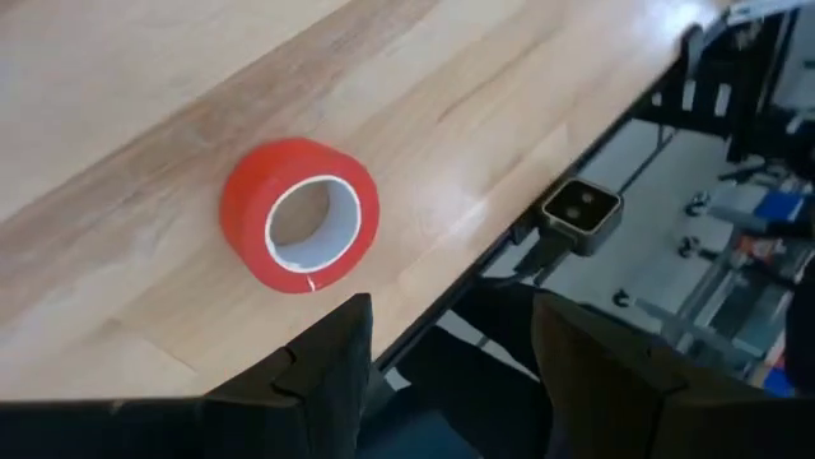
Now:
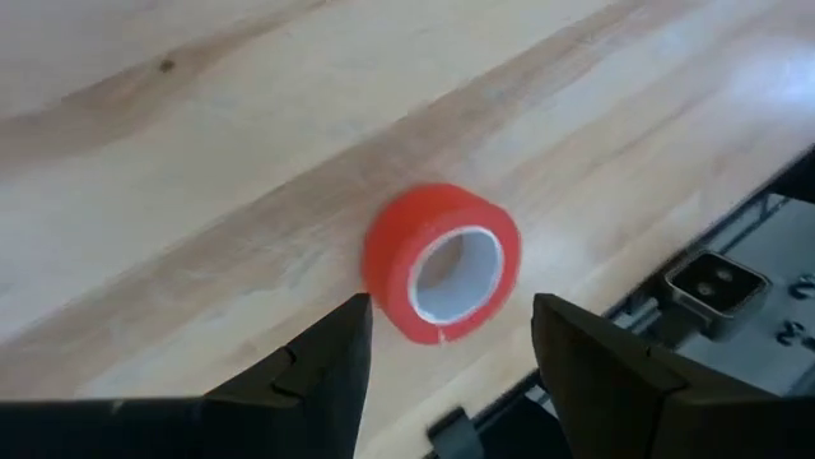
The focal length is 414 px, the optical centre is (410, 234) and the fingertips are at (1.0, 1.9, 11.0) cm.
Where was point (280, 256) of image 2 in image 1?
[125, 226]
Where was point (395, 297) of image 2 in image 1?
[253, 252]
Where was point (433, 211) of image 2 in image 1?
[281, 165]
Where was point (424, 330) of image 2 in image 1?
[292, 280]
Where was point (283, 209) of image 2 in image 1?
[116, 180]
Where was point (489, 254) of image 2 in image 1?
[349, 201]
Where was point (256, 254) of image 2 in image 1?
[96, 227]
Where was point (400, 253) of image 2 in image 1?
[251, 209]
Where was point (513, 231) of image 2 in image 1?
[367, 177]
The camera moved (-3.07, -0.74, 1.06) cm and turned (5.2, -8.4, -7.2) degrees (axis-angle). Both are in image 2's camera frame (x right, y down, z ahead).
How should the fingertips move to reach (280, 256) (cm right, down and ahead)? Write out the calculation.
In image 1: (125, 226)
Lens distortion: small
Without the rotation = (125, 226) rotated by (-5.2, 8.4, 7.2) degrees = (208, 234)
Parallax in x = 208 - 280 = -72 px
Pixels from centre = 208 - 410 = -202 px
Depth = (focal length * move right - pixels from centre * move ahead) / parallax = (414 * (-3.07) - (-202) * 1.06) / (-72) = (-1270.98 - (-214.12)) / (-72) = -1056.86 / (-72) = 14.7 cm
Right of the camera = (x - centre x) * depth / focal length = (280 - 410) * 14.7 / 414 = -4.6 cm
Down from the camera = (y - centre y) * depth / focal length = (256 - 234) * 14.7 / 414 = 0.8 cm
From the fingertips = (right, down, depth) - fingertips = (-4.6, 0.8, 14.7) - (1.0, 1.9, 11.0) = (-5.6, -1.1, 3.7) cm
Between the fingers? no
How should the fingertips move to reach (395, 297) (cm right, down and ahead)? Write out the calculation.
In image 1: (253, 252)
Lens distortion: small
Without the rotation = (253, 252) rotated by (-5.2, 8.4, 7.2) degrees = (315, 273)
Parallax in x = 315 - 395 = -80 px
Pixels from centre = 315 - 410 = -95 px
Depth = (focal length * move right - pixels from centre * move ahead) / parallax = (414 * (-3.07) - (-95) * 1.06) / (-80) = (-1270.98 - (-100.7)) / (-80) = -1170.28 / (-80) = 14.6 cm
Right of the camera = (x - centre x) * depth / focal length = (395 - 410) * 14.6 / 414 = -0.5 cm
Down from the camera = (y - centre y) * depth / focal length = (297 - 234) * 14.6 / 414 = 2.2 cm
From the fingertips = (right, down, depth) - fingertips = (-0.5, 2.2, 14.6) - (1.0, 1.9, 11.0) = (-1.5, 0.3, 3.6) cm
Between the fingers? no
